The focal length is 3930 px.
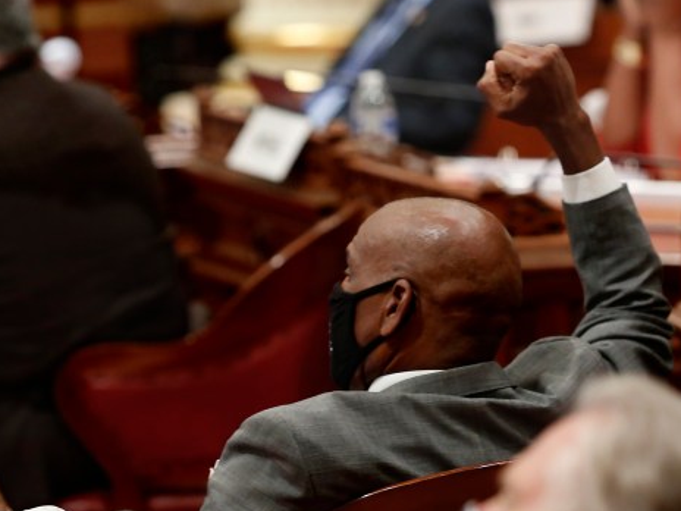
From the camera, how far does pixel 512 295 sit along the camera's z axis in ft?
15.1

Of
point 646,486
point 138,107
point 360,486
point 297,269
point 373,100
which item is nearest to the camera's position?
point 646,486

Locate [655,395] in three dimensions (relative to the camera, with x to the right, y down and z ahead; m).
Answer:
(0.23, 0.10, 2.86)

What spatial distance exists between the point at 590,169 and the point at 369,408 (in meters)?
0.82

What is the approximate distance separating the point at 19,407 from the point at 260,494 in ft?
12.5

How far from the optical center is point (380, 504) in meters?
4.29

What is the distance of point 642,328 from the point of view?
5.01 metres

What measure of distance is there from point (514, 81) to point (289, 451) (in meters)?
0.85

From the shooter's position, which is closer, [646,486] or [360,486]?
[646,486]

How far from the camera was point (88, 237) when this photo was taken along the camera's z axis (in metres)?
8.23

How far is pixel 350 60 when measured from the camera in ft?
38.4

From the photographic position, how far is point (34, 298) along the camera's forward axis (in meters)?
8.11

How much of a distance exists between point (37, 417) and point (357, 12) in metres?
7.44

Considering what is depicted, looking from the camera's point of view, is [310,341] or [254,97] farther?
[254,97]

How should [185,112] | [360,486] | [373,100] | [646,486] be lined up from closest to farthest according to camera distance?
[646,486]
[360,486]
[373,100]
[185,112]

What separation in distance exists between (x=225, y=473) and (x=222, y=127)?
19.6ft

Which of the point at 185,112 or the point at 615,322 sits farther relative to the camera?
the point at 185,112

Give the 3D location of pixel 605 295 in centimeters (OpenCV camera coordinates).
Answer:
(35, 5, 515)

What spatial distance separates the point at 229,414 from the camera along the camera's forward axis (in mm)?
7725

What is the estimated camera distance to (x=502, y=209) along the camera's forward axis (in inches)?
286

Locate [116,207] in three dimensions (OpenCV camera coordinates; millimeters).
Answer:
(-475, -101, 8336)

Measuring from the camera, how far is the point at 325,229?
734 centimetres

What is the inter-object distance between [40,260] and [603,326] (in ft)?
10.7
